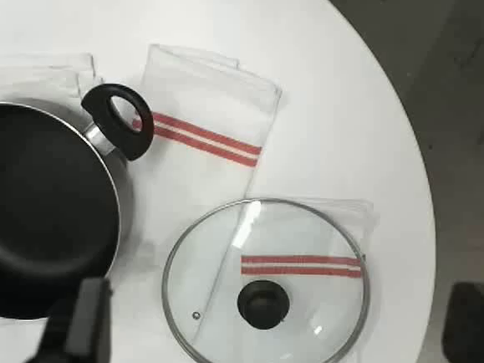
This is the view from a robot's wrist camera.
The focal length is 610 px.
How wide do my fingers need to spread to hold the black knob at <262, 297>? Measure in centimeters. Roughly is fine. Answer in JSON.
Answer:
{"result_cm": 6}
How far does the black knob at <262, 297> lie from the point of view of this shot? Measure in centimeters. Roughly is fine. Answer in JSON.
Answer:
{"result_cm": 70}
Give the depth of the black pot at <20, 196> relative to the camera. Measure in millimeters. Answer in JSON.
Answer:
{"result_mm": 763}
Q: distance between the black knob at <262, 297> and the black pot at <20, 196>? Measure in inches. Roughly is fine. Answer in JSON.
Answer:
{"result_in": 13}
